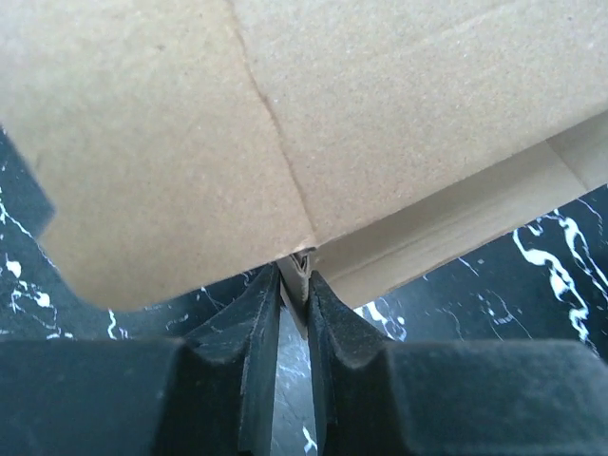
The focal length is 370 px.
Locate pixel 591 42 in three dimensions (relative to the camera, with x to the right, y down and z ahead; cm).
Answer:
(7.3, -4.7, 9.1)

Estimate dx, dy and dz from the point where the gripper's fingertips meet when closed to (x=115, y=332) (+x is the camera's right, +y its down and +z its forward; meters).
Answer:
(-0.094, 0.035, 0.047)

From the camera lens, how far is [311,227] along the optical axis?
0.083 meters

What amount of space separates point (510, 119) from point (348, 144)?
0.150 feet

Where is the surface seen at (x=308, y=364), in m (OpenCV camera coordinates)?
(0.007, 0.079, 0.220)

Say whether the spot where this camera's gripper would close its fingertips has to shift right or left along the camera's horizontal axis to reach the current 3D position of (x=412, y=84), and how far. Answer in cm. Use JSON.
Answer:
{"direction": "right", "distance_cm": 2.6}

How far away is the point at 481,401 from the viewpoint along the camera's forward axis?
1.18 inches

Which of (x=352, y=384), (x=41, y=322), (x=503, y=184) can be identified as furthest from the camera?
(x=503, y=184)

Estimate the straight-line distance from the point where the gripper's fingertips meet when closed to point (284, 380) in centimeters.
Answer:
9.4

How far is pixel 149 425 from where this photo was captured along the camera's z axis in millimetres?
30

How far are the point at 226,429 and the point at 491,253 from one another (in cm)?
26.6

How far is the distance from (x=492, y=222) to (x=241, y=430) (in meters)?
0.184

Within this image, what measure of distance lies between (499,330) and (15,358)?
0.953ft

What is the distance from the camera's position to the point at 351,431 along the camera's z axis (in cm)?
5.2

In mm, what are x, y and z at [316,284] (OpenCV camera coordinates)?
(6, 18, 123)

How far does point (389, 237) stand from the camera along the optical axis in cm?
19.1

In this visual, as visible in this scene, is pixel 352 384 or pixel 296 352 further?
pixel 296 352

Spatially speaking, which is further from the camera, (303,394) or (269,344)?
(303,394)

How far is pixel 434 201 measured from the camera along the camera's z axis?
0.202 meters

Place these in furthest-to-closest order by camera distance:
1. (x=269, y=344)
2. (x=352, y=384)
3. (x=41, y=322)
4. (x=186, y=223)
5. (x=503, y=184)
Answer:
1. (x=503, y=184)
2. (x=41, y=322)
3. (x=269, y=344)
4. (x=186, y=223)
5. (x=352, y=384)

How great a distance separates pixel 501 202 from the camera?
0.204 meters

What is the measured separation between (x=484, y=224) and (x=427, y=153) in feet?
0.442

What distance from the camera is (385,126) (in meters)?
0.080

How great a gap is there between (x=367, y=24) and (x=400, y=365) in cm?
6.3

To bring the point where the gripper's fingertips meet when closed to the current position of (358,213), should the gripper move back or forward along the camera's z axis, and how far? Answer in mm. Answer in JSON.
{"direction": "back", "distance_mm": 63}

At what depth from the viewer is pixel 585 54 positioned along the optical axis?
0.092 m

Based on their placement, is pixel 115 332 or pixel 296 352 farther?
pixel 296 352
